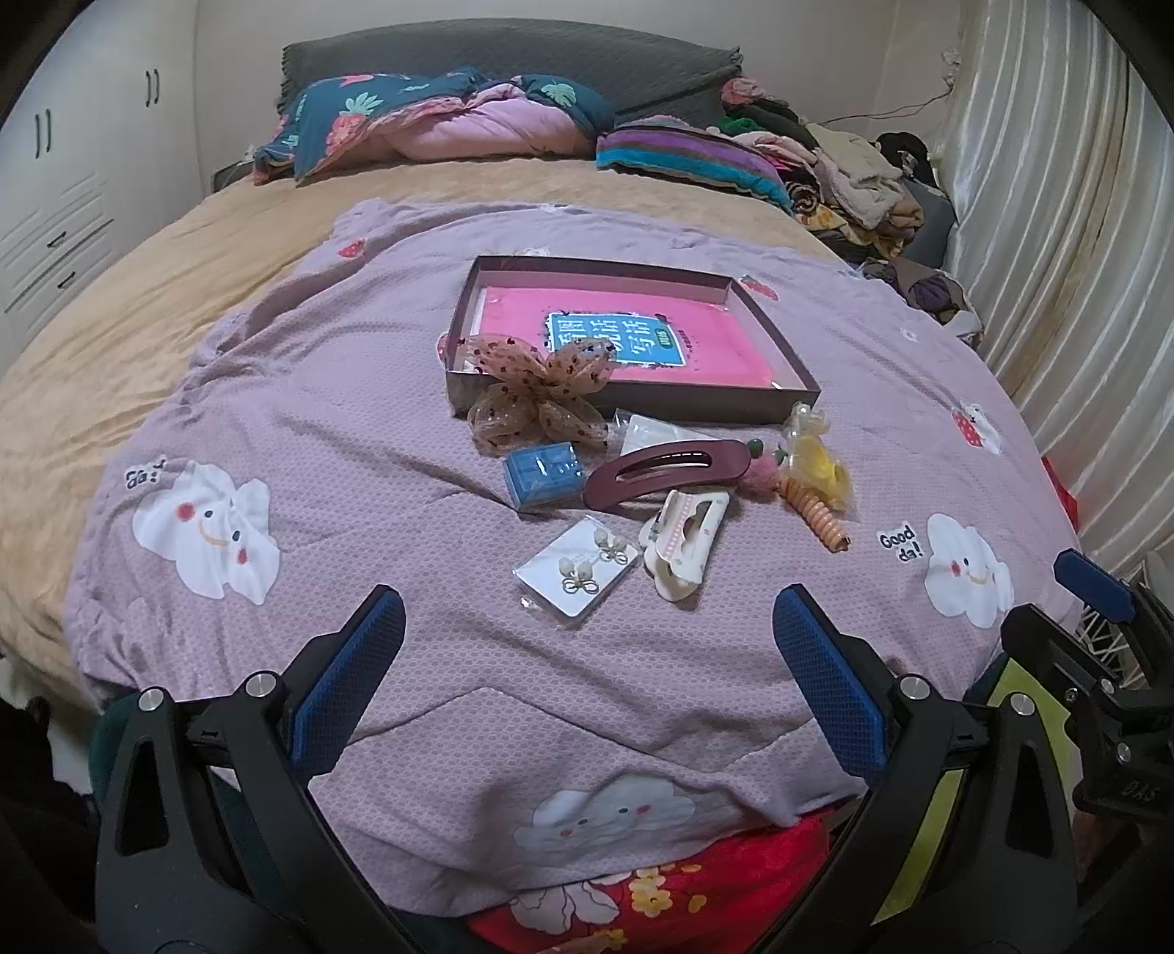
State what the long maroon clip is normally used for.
holding hair in place
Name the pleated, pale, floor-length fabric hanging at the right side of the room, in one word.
curtain
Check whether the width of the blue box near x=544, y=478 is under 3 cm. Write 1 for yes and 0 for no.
0
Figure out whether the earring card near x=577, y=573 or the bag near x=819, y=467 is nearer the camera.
The earring card
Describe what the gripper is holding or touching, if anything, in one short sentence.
The gripper is open and isn't holding anything.
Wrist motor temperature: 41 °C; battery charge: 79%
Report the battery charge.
79%
